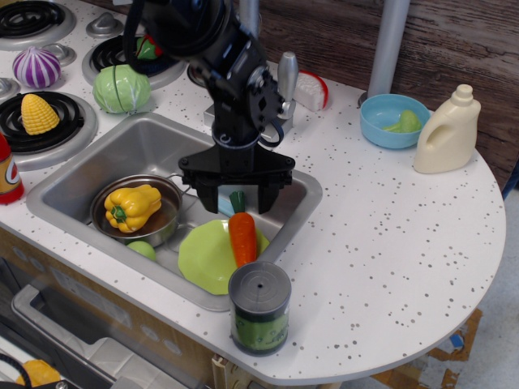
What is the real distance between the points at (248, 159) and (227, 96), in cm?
6.3
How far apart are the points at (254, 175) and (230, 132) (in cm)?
7.4
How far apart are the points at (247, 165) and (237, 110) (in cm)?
6.9
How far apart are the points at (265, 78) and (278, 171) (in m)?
0.113
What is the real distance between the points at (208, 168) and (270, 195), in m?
0.064
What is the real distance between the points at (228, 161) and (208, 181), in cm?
3.9
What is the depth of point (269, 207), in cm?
47.4
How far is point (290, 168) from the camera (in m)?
0.434
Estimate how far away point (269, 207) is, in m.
0.472
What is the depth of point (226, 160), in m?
0.414
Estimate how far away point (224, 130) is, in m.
0.389
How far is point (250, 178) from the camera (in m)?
0.447
